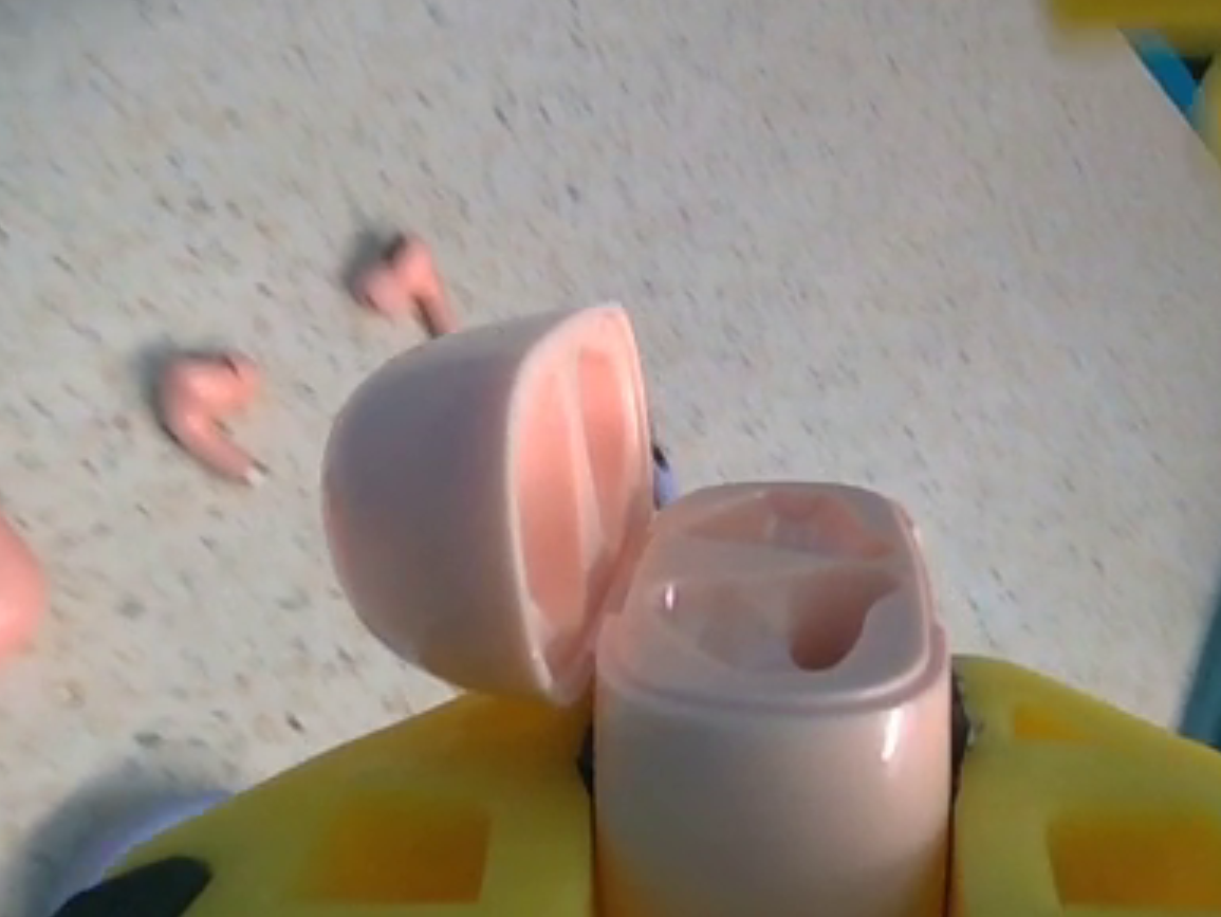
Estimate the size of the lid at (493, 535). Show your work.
Actual size: about 2.1 cm
Edges: (471, 332), (511, 692)
Apparent size = sqrt((511 - 471)^2 + (692 - 332)^2) = 362 px
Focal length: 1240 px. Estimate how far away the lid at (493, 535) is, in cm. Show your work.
Depth = focal length * actual size / apparent size = 1240 * 2.1 / 362 = 7.2 cm
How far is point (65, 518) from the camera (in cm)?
25.4
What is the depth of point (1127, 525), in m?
0.49
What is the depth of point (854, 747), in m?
0.06
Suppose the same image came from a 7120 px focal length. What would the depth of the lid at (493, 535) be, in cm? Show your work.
Depth = focal length * actual size / apparent size = 7120 * 2.1 / 362 = 41.3 cm
